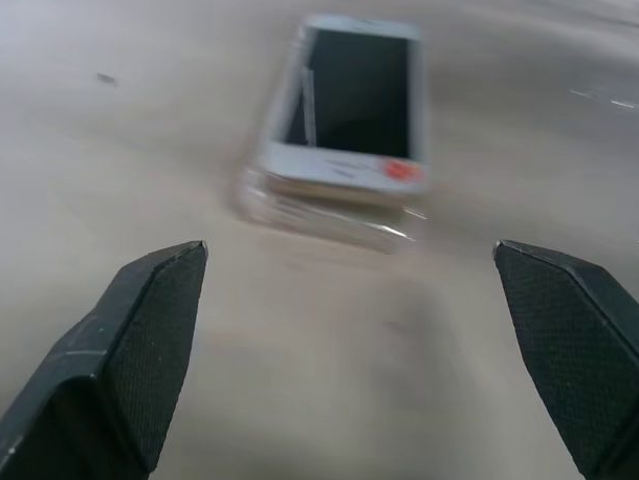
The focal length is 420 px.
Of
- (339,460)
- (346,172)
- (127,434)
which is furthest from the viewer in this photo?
(346,172)

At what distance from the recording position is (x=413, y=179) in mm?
141

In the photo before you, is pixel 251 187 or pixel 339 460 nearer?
pixel 339 460

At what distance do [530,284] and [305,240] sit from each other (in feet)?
0.233

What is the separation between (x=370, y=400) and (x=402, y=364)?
1.4 cm

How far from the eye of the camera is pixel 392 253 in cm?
13.8

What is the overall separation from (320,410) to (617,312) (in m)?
0.065

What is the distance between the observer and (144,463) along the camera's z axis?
6.6cm

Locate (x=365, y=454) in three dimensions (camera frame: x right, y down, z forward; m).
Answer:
(0.010, 0.048, 0.093)

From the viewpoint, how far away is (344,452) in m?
0.092

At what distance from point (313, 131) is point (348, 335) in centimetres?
7.8

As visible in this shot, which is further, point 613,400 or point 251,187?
point 251,187

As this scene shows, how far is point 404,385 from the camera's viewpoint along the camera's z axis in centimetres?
10.7

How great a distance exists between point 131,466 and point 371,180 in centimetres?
10.5

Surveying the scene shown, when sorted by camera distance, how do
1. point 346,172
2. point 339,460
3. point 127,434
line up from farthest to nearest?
point 346,172 → point 339,460 → point 127,434

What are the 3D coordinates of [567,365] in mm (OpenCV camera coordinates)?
(43, 22, 72)

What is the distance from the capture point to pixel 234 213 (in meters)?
0.139

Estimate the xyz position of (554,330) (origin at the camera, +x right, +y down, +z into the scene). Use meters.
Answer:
(0.043, 0.017, 0.076)

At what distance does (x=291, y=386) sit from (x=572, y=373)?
0.061 m

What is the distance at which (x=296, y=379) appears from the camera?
4.07 inches

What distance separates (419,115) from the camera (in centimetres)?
16.2

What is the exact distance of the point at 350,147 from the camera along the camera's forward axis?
5.91 inches

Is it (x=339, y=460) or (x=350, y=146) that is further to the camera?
(x=350, y=146)
